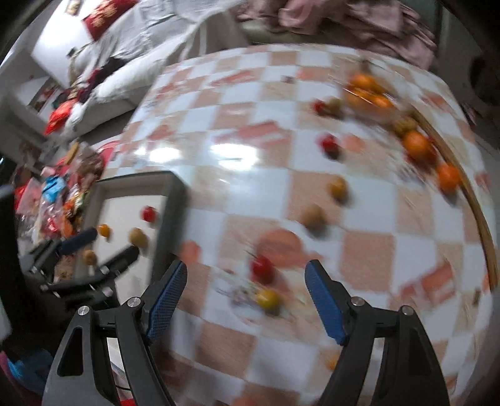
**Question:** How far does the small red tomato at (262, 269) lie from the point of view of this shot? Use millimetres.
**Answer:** Its depth is about 177 millimetres.

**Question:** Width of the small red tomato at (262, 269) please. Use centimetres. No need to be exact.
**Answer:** Maybe 2 centimetres.

